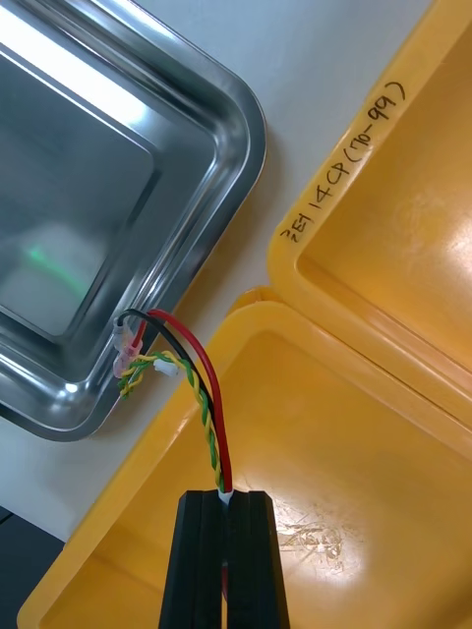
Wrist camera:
**Question:** Relative to the surface at (x=401, y=106), how far back does the surface at (x=22, y=173) sit in centimetres? Leave out the unit.
**Answer:** 8.4

**Question:** Relative to the surface at (x=294, y=318), how far back does the surface at (x=147, y=242) sit in centimetres? Leave out the unit.
**Answer:** 6.0

**Question:** Estimate the camera's range to the surface at (x=287, y=276). Give it in centimetres. Leave out the unit.
**Answer:** 18.5

**Question:** How far back from the lens is the surface at (x=135, y=562) in centimetres? Leave out the unit.
**Answer:** 33.3

**Question:** What depth does the camera see the surface at (x=322, y=335) at in centimetres? Leave out the unit.
**Answer:** 19.2

**Question:** How far apart are the surface at (x=147, y=242) and the surface at (x=135, y=562) in real space, point to point in centimetres? Leave out the unit.
**Answer:** 27.6

